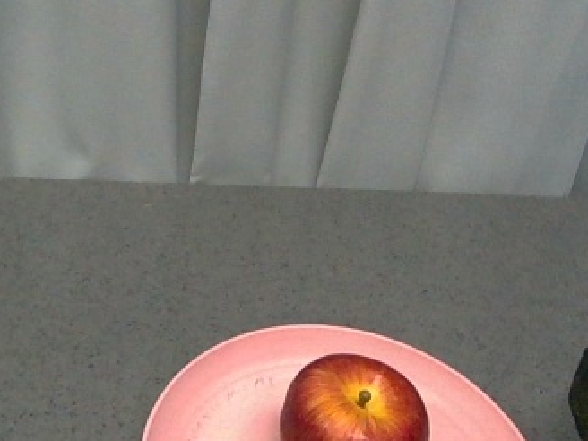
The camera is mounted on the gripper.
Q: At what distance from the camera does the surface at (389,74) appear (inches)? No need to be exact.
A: 26 in
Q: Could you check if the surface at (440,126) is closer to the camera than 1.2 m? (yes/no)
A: Yes
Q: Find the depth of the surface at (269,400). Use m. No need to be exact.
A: 0.45 m
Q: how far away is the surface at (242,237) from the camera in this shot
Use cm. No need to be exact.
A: 63 cm
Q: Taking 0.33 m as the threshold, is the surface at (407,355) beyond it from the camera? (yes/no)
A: Yes
